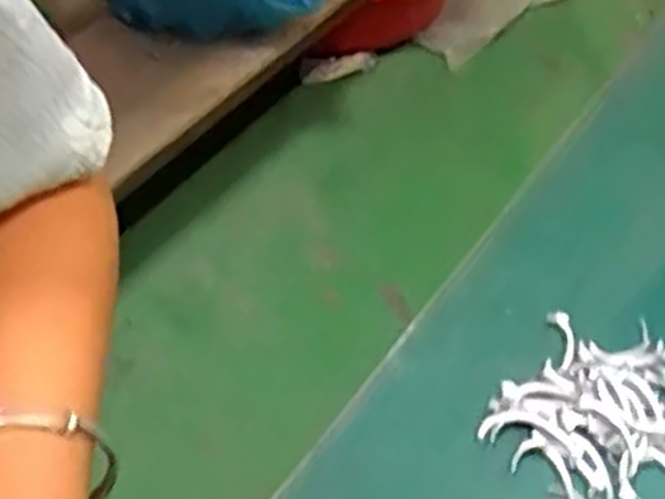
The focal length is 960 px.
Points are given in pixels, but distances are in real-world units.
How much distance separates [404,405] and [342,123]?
1.172m

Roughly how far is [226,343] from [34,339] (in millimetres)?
872

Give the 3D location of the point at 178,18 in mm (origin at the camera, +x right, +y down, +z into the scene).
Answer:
(-208, -312, 1295)

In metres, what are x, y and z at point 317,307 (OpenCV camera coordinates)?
(-0.019, 0.076, 1.253)

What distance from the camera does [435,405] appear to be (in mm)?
352

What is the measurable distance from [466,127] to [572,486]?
4.041ft

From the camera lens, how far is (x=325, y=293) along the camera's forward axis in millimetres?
1269

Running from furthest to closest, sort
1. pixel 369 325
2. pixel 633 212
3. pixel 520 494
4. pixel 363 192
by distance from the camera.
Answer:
pixel 363 192 → pixel 369 325 → pixel 633 212 → pixel 520 494

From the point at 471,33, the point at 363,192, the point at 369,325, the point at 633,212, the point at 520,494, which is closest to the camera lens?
the point at 520,494

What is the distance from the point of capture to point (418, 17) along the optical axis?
1.480 meters

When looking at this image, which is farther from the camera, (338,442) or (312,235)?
(312,235)

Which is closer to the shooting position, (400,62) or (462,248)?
(462,248)

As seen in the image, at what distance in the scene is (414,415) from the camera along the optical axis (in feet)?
1.147

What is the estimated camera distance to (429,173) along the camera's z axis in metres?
1.460

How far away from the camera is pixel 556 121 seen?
5.063 ft

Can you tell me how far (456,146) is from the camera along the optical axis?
1.502 meters

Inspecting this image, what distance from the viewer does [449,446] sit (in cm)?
34.3

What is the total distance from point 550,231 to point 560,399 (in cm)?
9.0

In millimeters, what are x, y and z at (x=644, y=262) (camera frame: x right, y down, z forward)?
(131, 5, 404)

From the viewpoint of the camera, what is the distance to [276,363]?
3.895 ft

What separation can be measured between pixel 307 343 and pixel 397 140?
1.401 feet

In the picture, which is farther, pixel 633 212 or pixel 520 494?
pixel 633 212

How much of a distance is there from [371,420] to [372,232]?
3.355ft
